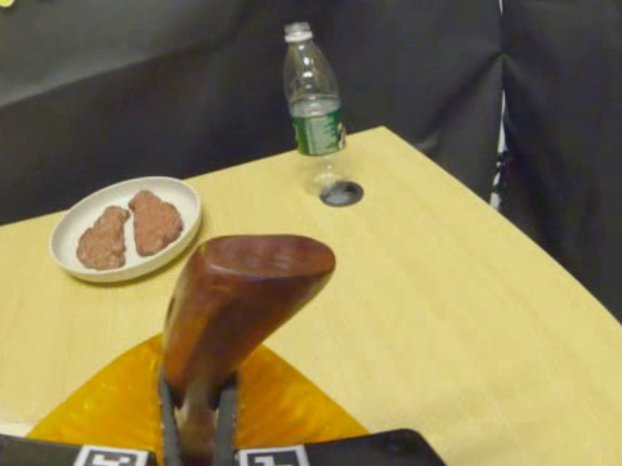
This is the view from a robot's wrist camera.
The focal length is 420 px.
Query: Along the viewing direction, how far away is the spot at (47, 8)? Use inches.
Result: 18.0
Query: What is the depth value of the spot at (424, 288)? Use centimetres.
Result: 36.8
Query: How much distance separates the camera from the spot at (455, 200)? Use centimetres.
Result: 46.6
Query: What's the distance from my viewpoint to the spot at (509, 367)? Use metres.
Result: 0.286
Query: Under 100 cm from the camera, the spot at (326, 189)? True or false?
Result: True.
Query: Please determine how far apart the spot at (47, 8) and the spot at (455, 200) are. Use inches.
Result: 26.5
